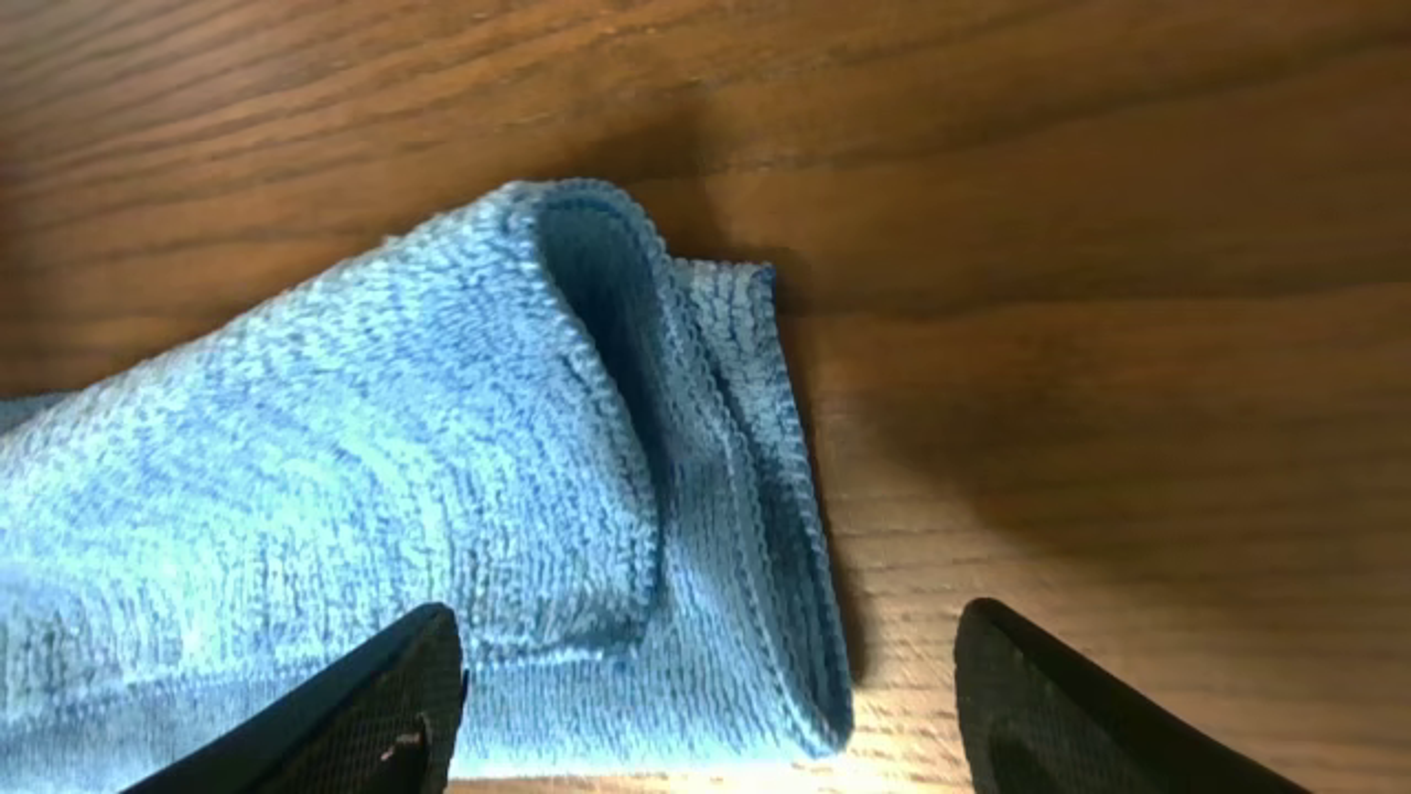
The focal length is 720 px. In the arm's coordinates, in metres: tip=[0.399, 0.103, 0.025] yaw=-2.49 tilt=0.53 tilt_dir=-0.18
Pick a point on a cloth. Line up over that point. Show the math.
Cloth: pixel (400, 508)
Where the gripper would land: (754, 597)
Offset right in the picture ~ -0.078 m
Offset up in the picture ~ 0.008 m
Picture right, in the arm's axes = (cos(yaw), sin(yaw)) = (cos(-2.49), sin(-2.49)) = (-0.795, -0.606)
Picture up, in the arm's axes = (-sin(yaw), cos(yaw)) = (0.606, -0.795)
Move = offset right * picture right + offset up * picture up = -0.078 * (-0.795, -0.606) + 0.008 * (0.606, -0.795) = (0.067, 0.041) m
Goal = tip + move = (0.399, 0.103) + (0.067, 0.041) = (0.466, 0.144) m
Distance to move = sqrt(0.067**2 + 0.041**2) = 0.079 m
Already lined up (within 0.02 m)? 0.079 >= 0.02, so no
